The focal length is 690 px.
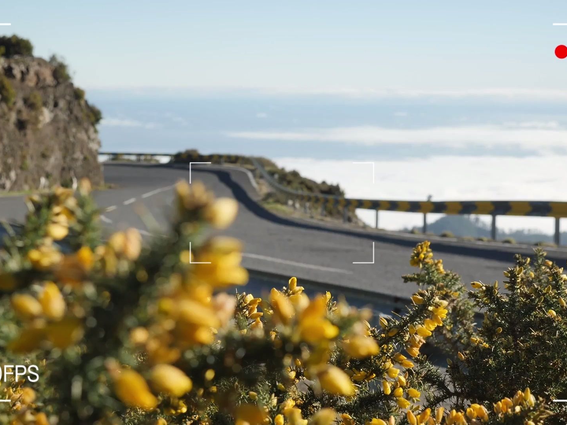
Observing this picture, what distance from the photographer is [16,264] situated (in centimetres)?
124

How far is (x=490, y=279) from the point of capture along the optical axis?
1059 centimetres

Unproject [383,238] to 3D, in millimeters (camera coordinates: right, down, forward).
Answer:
(2274, 586, 15583)

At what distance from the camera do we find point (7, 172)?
2980cm

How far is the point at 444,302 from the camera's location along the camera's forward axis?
2630mm

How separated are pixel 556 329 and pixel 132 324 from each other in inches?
101

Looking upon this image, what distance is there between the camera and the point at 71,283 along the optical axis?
1.11 metres

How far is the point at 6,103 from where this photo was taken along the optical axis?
30.5 m

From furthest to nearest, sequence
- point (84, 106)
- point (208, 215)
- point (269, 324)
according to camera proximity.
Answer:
point (84, 106) → point (269, 324) → point (208, 215)

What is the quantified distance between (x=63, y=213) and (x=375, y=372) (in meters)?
1.70

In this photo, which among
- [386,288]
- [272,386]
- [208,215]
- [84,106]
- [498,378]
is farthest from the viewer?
[84,106]

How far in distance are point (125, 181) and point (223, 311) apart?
37468mm

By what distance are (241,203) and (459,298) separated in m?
20.8

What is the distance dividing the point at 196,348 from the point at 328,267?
1082cm

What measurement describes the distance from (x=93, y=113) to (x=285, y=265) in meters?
30.7

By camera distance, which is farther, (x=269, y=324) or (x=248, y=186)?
(x=248, y=186)

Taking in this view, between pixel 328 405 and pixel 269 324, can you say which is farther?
pixel 328 405

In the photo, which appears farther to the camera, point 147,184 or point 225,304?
point 147,184

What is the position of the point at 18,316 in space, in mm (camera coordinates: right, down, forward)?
(-417, 165, 1080)

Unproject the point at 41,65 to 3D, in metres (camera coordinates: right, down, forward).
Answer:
(-12.13, -7.39, 34.38)

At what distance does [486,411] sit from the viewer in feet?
8.12

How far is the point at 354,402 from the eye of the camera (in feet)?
9.17

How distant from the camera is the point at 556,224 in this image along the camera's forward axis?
45.5 ft
